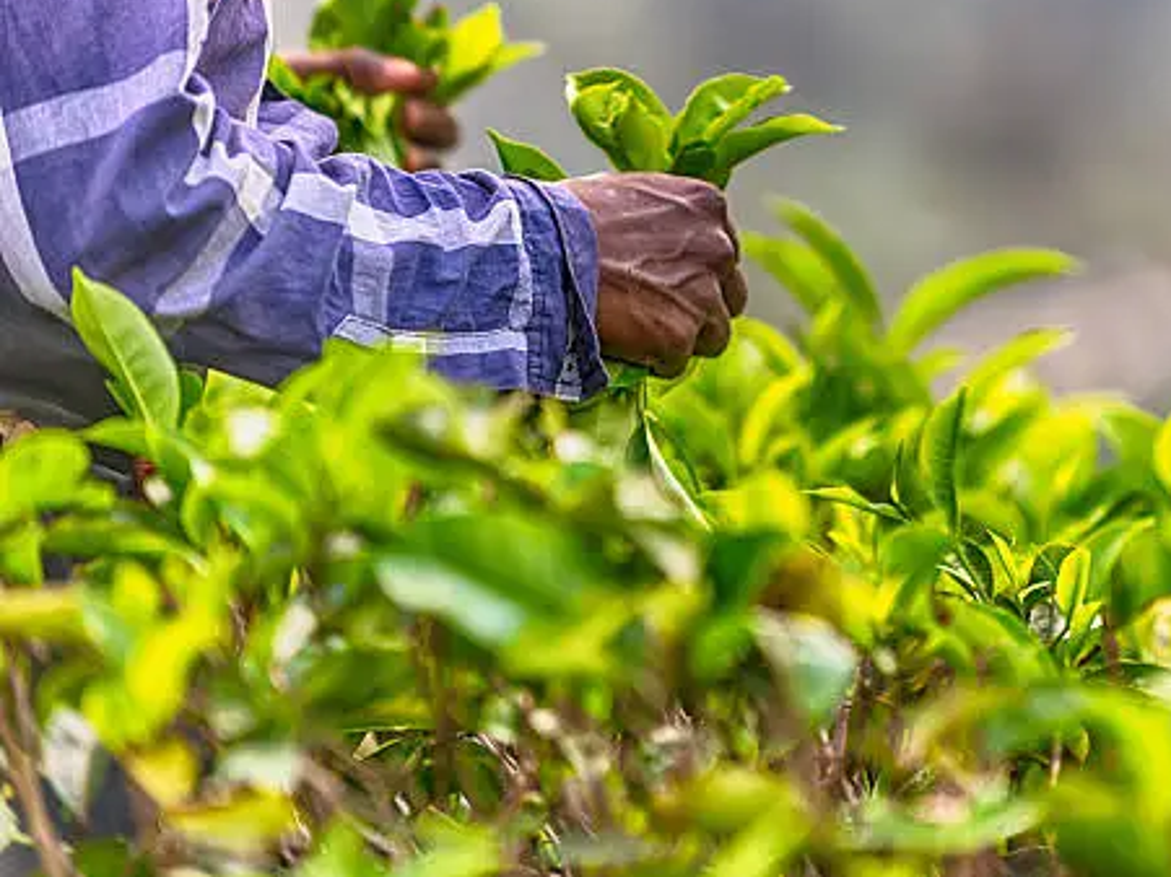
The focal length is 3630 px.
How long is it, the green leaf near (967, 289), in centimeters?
I'd say 9.9 centimeters.
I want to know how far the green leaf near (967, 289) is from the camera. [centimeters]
I'd say 186.9 centimeters.
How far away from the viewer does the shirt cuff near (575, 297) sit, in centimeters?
Estimated at 154.8 centimeters.
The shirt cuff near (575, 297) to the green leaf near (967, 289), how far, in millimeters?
Estimated: 369 millimeters.
